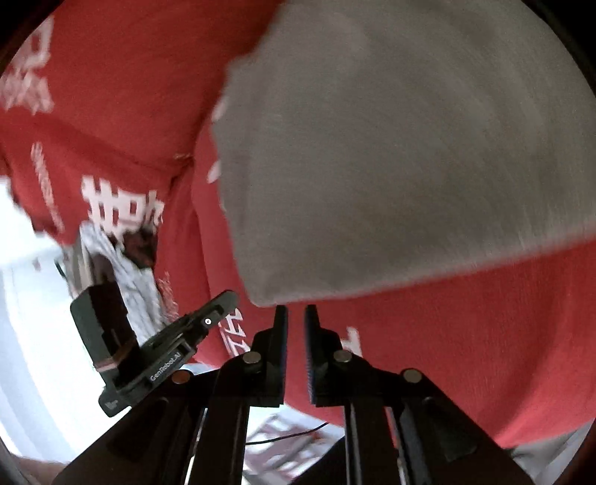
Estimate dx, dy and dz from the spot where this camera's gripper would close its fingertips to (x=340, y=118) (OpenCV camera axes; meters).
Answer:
(0.033, -0.140, 0.021)

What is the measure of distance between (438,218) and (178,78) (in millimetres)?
417

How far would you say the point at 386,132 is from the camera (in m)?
0.13

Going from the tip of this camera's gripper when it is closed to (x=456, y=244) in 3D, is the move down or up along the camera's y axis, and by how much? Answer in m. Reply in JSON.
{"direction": "up", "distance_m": 0.042}

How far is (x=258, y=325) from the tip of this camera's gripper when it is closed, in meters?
0.17

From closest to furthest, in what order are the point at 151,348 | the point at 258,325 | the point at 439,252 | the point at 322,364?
the point at 322,364, the point at 439,252, the point at 151,348, the point at 258,325

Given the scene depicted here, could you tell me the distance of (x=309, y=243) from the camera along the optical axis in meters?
0.16

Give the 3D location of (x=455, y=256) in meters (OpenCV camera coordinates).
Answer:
(0.089, 0.002, 0.105)

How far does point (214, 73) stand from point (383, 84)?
31.8 cm

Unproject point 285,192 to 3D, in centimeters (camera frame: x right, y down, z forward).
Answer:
(-0.8, -4.8, 17.7)

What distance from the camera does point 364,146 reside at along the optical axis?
0.460 ft

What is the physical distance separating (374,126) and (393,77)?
4.4cm

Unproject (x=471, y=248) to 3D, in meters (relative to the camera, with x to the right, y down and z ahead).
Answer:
(0.096, -0.003, 0.098)

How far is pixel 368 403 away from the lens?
55 mm

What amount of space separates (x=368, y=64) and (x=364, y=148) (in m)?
0.07

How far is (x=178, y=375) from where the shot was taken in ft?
0.22

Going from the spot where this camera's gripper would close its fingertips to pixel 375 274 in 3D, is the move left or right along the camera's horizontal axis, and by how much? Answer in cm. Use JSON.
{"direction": "right", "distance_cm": 5.0}

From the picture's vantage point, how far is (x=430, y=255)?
4.52 inches

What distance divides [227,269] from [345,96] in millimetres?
266

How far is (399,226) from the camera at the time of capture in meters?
0.13

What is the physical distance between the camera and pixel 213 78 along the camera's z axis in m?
0.29

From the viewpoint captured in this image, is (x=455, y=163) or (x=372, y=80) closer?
(x=455, y=163)

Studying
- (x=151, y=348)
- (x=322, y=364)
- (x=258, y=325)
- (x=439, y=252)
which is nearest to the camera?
(x=322, y=364)

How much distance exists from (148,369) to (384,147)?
0.26 meters

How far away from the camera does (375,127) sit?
13.2 cm

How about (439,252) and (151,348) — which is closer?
(439,252)
